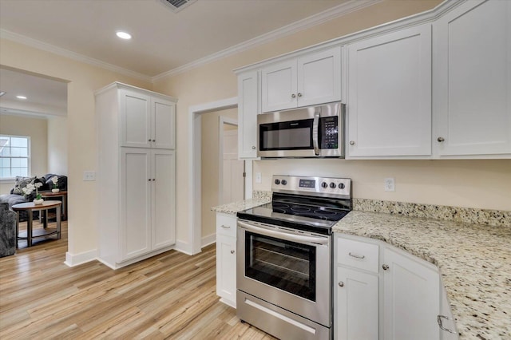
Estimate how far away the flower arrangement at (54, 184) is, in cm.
530.7
